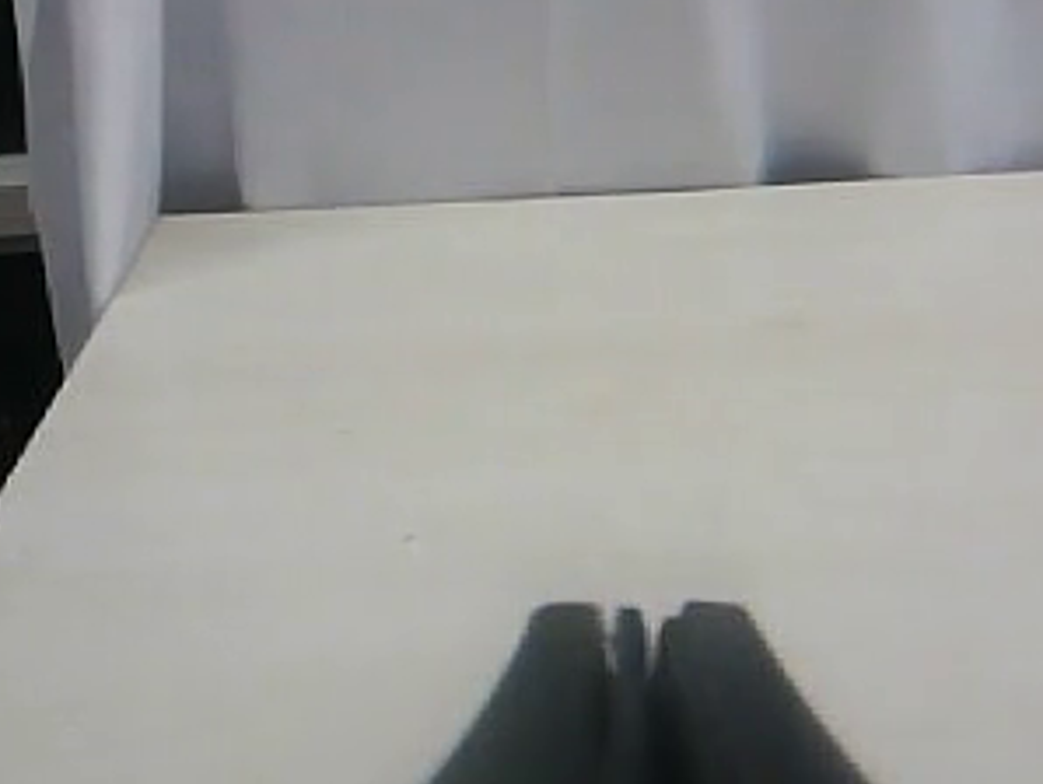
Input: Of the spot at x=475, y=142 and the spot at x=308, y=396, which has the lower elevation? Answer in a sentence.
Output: Of the spot at x=475, y=142 and the spot at x=308, y=396, the spot at x=308, y=396 is lower.
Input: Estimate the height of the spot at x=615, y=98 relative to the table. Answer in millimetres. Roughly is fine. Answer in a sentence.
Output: Relative to the table, the height of the spot at x=615, y=98 is 44 mm.
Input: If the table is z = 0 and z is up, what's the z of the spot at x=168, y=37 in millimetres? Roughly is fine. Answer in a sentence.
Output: Relative to the table, the height of the spot at x=168, y=37 is 75 mm.
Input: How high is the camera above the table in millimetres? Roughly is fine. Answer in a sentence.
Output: The lens's height over the table is 280 mm.
